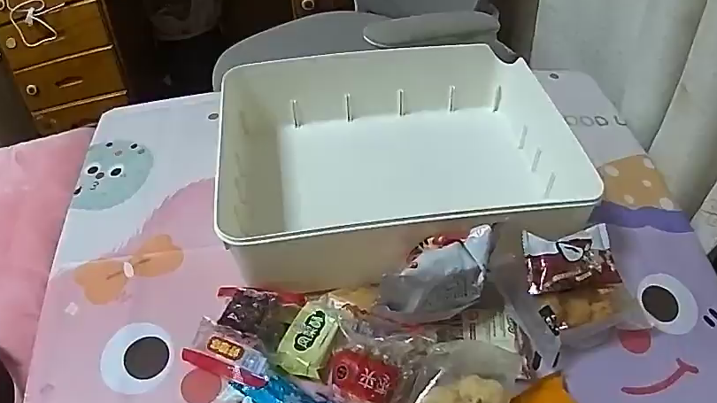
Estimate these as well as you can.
If you pull the red cookie pack toward the centre of the photo, on which side of it are you, right or left?

left

Were the red cookie pack exchanged with an item placed at the very middle of the picture, in which direction, right or left, would the item be carried?

right

If every pixel's y were replaced by height minus y, which side would the empty white plastic bin at (551, 176) land on, right or left?

right

